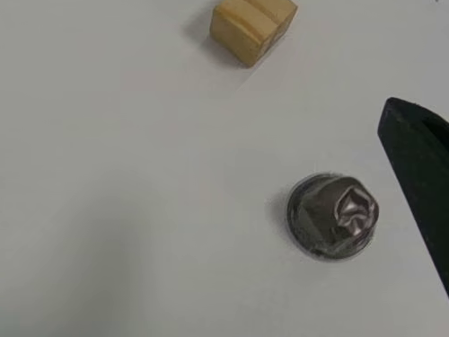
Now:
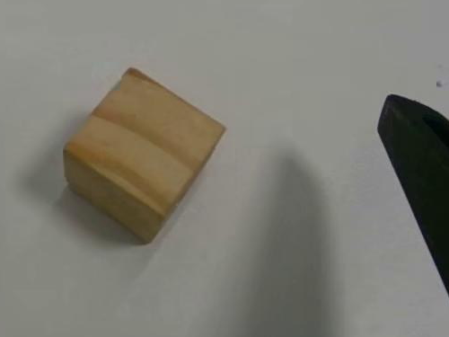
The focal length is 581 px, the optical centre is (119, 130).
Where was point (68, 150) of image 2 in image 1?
[216, 9]
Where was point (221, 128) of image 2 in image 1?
[295, 7]
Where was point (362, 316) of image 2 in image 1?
[361, 120]
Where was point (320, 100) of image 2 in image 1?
[361, 2]
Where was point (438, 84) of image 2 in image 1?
[439, 0]
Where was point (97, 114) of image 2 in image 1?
out of view
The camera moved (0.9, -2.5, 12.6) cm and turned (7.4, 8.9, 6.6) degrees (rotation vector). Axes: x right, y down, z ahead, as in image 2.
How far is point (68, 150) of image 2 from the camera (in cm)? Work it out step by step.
In image 1: (216, 9)
Lens distortion: small
Corrected for the turn = (216, 9) rotated by (-7.4, -8.9, -6.6) degrees = (114, 82)
Disparity in y = 82 − 150 = -68 px
Pixels from centre = 82 − 130 = -48 px
Depth = (focal length × move down − pixels from centre × move ahead) / disparity = (581 × (-2.5) − (-48) × 12.6) / (-68) = (-1452.5 − (-604.8)) / (-68) = -847.7 / (-68) = 12.5 cm
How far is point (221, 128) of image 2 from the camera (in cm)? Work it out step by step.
In image 1: (295, 7)
Lens distortion: small
Corrected for the turn = (295, 7) rotated by (-7.4, -8.9, -6.6) degrees = (188, 73)
Disparity in y = 73 − 128 = -55 px
Pixels from centre = 73 − 130 = -57 px
Depth = (focal length × move down − pixels from centre × move ahead) / disparity = (581 × (-2.5) − (-57) × 12.6) / (-55) = (-1452.5 − (-718.2)) / (-55) = -734.3 / (-55) = 13.4 cm
